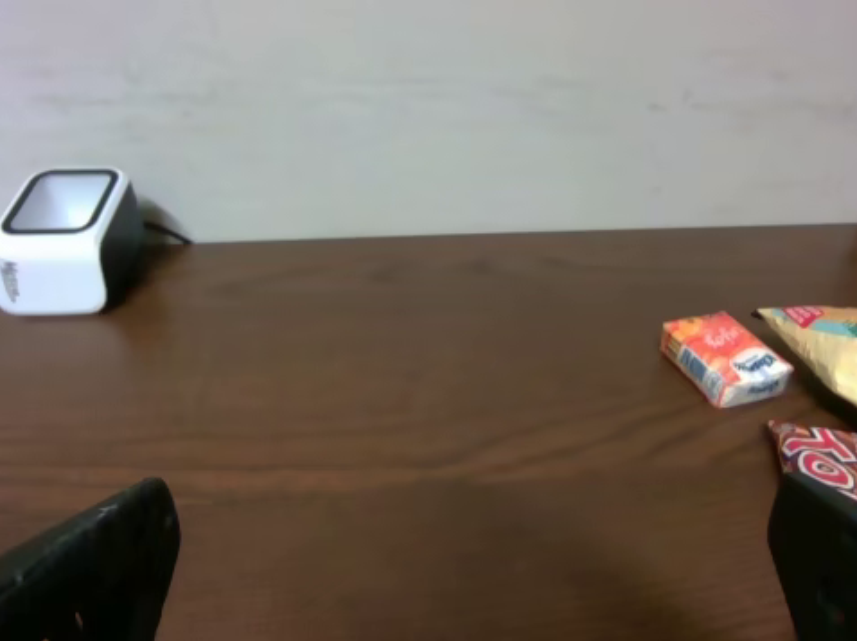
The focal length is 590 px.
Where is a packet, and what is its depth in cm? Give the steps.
Pixel: (719, 356)
Edge pixels: (676, 322), (767, 397)
Apparent size = sqrt((767 - 676)^2 + (397 - 322)^2) = 118 px
Actual size: about 8.0 cm
Distance = focal length * actual size / apparent size = 590 * 8.0 / 118 = 40.0 cm
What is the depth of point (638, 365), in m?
0.427
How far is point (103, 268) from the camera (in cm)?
44.7
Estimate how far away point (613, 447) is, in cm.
35.2
